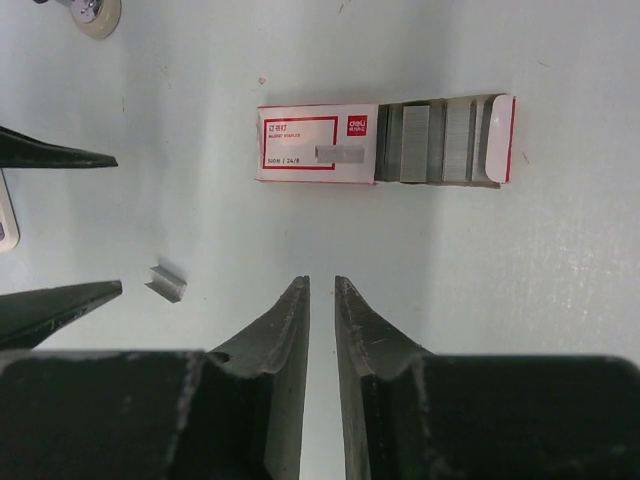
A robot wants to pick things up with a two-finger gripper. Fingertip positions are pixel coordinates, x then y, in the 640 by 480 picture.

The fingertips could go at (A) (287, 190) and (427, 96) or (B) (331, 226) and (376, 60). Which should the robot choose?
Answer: B

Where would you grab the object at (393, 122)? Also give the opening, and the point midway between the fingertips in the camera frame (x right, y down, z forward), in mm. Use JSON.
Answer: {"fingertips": [[370, 205], [377, 84]], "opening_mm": 60, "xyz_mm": [25, -49, 197]}

